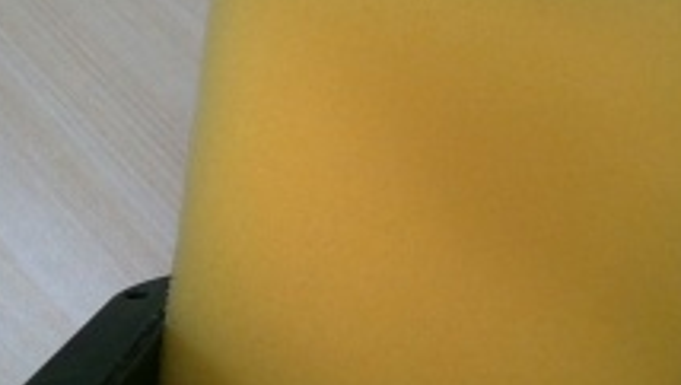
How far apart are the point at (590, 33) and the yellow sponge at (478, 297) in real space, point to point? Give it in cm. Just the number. 2.9
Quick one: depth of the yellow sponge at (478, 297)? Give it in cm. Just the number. 6.7
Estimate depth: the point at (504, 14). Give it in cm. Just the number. 7.1
